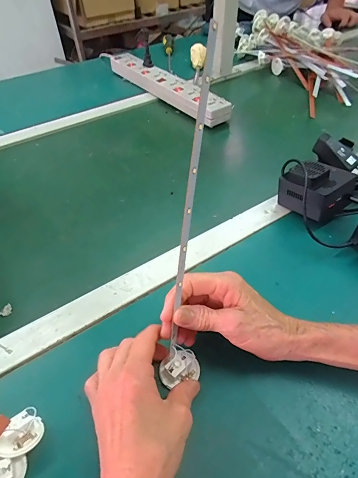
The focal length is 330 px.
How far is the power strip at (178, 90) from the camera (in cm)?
74.2
